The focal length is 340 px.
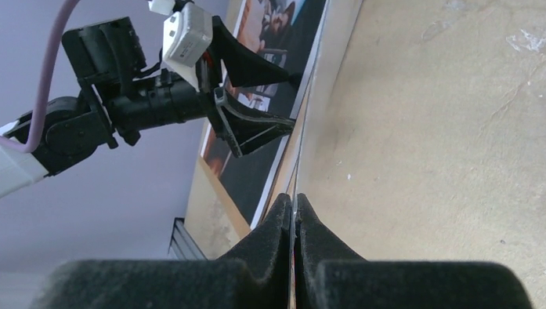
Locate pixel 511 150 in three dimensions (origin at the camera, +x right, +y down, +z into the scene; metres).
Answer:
(0.155, -0.003, 0.210)

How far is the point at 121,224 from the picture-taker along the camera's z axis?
75.3 cm

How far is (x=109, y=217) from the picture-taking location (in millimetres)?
737

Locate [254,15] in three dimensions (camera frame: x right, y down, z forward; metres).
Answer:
(-0.030, -0.236, 0.587)

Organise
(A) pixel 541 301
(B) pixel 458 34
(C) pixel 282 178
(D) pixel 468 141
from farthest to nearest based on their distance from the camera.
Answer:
(C) pixel 282 178
(B) pixel 458 34
(D) pixel 468 141
(A) pixel 541 301

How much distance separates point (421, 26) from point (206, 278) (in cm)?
31.1

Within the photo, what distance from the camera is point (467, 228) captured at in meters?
0.226

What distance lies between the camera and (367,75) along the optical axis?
13.16 inches

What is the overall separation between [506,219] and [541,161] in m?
0.041

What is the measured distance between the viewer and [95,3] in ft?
2.147

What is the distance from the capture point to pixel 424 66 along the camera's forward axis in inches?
10.94

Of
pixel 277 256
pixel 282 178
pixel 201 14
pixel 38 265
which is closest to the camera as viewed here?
pixel 277 256

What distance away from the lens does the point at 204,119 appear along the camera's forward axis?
0.783 meters

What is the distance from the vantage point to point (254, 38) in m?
0.575

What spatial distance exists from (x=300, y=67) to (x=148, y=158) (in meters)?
0.452

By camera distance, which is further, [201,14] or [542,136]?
[201,14]

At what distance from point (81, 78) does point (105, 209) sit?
45.8 centimetres

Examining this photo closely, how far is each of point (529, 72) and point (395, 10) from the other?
0.145 m

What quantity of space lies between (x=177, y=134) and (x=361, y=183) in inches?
21.31

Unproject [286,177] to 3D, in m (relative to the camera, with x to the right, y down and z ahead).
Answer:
(0.017, 0.029, 0.430)

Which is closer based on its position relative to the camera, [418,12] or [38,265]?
[418,12]

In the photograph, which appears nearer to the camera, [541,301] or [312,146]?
[541,301]

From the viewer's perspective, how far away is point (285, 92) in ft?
1.524
